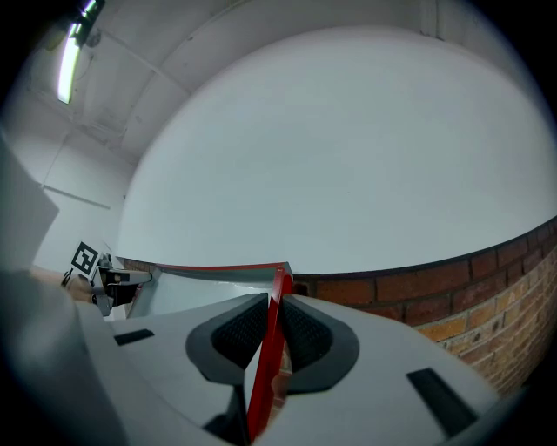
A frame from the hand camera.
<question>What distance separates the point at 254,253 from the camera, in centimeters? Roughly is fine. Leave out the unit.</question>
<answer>17</answer>
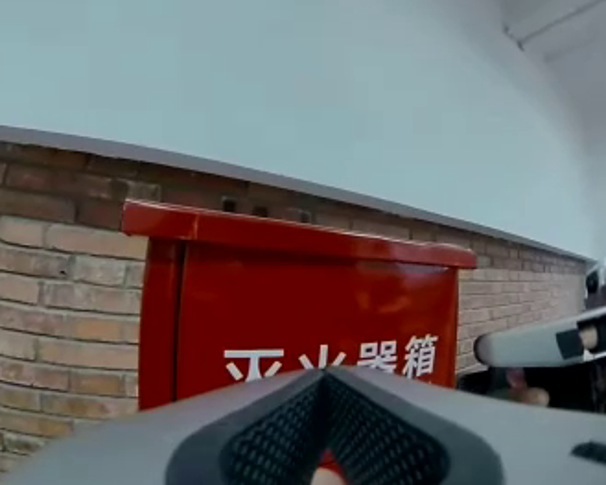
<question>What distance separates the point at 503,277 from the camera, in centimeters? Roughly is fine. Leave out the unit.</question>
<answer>115</answer>
